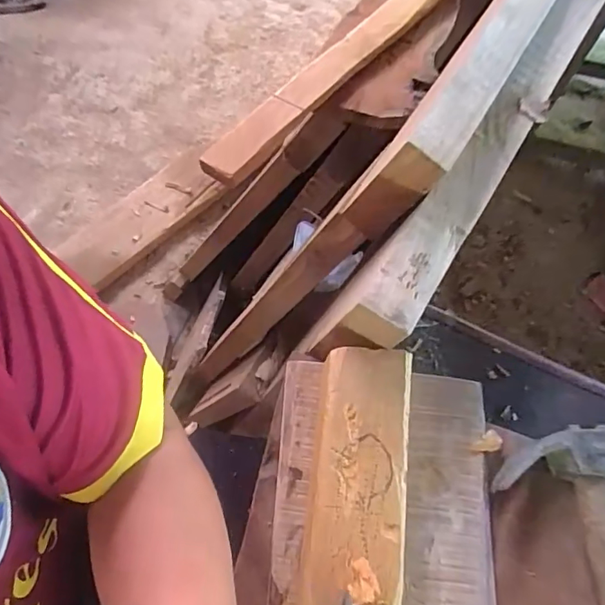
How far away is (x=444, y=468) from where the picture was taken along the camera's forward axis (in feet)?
1.153

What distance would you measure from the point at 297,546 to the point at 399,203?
249 millimetres

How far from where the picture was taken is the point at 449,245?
1.173 feet

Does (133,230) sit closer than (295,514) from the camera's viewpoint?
No

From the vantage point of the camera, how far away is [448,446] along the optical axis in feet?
1.179

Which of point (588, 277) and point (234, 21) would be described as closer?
point (588, 277)

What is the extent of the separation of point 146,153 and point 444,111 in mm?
1184

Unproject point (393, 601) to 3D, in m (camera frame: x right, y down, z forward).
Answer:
(0.046, 0.164, 0.270)

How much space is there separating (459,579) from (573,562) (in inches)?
3.19

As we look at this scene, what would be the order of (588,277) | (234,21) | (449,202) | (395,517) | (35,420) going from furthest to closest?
(234,21), (588,277), (449,202), (395,517), (35,420)

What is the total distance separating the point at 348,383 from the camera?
331mm

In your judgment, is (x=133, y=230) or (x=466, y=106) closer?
(x=466, y=106)

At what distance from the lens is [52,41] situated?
1536mm

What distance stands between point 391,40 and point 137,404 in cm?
50.5

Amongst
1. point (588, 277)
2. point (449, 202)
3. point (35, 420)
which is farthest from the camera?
point (588, 277)

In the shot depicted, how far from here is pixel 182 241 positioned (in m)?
1.281

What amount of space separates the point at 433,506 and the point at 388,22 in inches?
19.73

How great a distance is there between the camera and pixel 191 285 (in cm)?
111.7

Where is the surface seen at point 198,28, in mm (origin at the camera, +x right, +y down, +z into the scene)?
(-375, -907, 1713)

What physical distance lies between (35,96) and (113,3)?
45.9 centimetres

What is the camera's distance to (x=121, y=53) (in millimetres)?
1531

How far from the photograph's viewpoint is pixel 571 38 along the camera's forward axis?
47.1 cm

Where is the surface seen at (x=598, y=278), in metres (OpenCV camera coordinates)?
(0.684, -0.043, 1.368)
